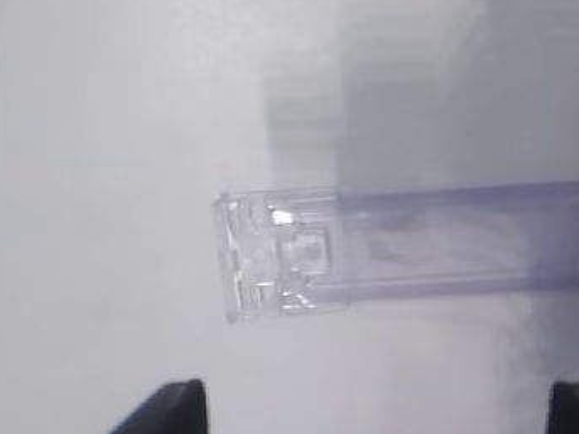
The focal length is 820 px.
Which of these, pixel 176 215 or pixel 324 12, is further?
pixel 176 215

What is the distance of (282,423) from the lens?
27.2cm

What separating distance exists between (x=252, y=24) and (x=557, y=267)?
0.377 feet

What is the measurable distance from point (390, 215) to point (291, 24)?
0.062 m

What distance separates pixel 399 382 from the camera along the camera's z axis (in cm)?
26.3

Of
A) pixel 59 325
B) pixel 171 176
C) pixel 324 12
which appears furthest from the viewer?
pixel 59 325

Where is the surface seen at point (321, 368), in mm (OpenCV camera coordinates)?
(10, 49, 264)

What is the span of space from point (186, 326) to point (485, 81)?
11.9 cm

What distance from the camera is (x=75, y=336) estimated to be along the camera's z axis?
27.0 cm

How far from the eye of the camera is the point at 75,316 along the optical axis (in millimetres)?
268

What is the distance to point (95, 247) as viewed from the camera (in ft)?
0.851

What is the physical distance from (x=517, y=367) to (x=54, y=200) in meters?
0.151

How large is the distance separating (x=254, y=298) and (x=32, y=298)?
69mm

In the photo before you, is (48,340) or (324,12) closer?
(324,12)

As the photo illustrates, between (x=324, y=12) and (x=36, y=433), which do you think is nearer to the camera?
(x=324, y=12)

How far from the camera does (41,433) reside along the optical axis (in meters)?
0.283

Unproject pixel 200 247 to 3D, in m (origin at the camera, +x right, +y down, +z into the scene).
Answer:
(-0.027, 0.009, 0.255)

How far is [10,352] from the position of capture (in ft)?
0.901

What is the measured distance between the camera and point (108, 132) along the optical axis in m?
0.247

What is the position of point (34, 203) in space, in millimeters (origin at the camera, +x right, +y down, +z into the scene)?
(-75, -4, 257)

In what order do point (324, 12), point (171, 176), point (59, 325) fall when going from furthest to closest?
point (59, 325)
point (171, 176)
point (324, 12)

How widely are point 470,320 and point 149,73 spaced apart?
4.75 inches

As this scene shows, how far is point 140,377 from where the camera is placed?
272 millimetres
